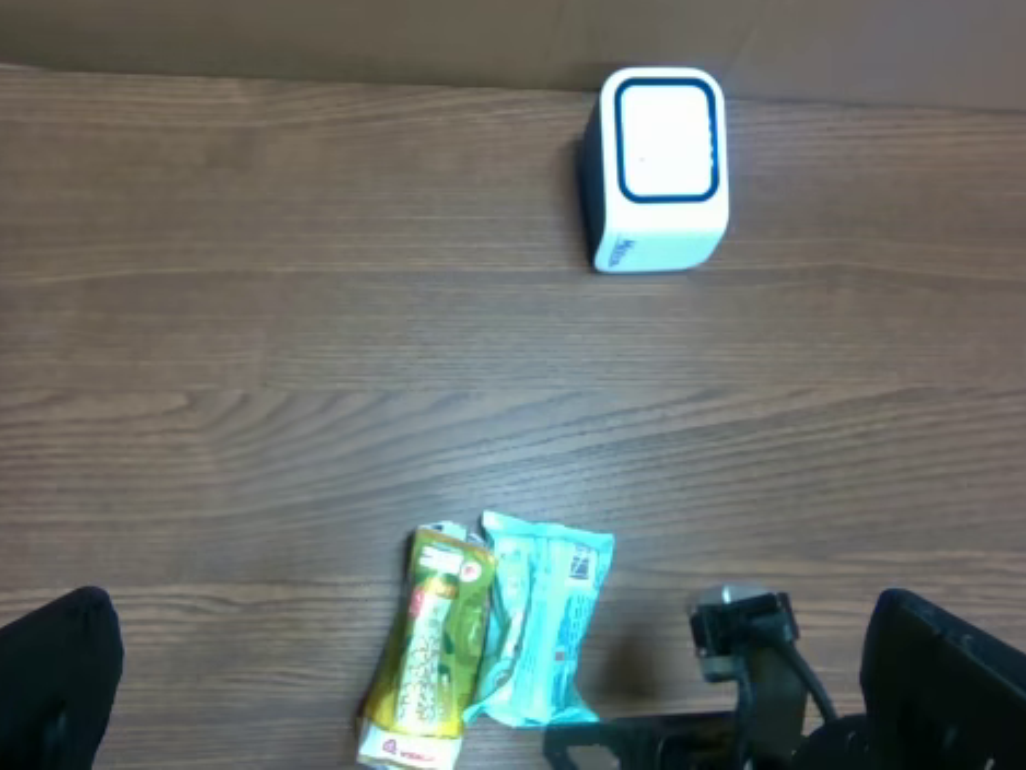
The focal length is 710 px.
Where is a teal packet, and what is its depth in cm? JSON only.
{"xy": [552, 558], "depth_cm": 44.6}
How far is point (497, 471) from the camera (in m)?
0.479
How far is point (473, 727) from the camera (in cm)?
43.0
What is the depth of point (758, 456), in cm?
50.4
